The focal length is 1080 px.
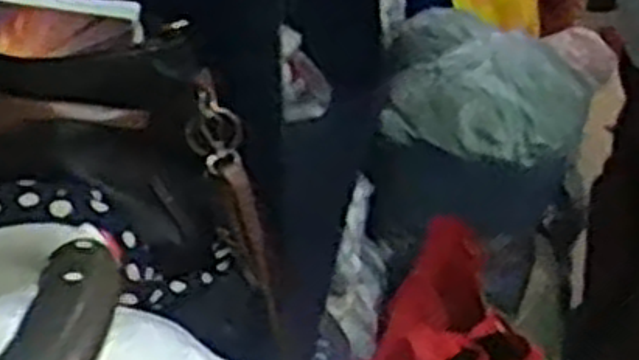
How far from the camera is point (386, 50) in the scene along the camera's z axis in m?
1.796

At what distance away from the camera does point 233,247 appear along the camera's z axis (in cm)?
80.2

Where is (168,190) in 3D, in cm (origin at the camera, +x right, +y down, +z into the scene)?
(-10.6, 0.7, 76.4)

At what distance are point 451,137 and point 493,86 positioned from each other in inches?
4.43

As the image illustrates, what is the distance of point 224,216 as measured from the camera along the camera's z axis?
788 mm

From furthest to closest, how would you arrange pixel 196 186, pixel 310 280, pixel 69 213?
1. pixel 310 280
2. pixel 196 186
3. pixel 69 213

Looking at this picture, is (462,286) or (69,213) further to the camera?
(462,286)

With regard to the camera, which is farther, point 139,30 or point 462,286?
point 462,286

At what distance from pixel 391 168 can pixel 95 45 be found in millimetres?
1035

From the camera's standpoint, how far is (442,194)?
1792 millimetres

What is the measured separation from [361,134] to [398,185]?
118mm

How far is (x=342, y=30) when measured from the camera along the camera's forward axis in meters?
1.731

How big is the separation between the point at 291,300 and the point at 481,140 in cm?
56.5

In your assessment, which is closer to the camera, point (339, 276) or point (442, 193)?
point (339, 276)

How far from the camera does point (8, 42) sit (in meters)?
0.758

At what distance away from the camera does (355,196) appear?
1.670m

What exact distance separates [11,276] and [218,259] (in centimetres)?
32.0

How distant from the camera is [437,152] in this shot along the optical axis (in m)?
1.756

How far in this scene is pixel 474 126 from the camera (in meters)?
1.725

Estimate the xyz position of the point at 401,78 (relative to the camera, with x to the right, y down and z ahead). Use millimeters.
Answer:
(136, -167, 1767)

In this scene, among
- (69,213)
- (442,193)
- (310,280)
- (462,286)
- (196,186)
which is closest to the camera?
(69,213)

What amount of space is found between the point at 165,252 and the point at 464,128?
102.2cm

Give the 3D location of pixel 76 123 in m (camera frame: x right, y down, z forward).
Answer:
(-0.163, -0.038, 0.726)
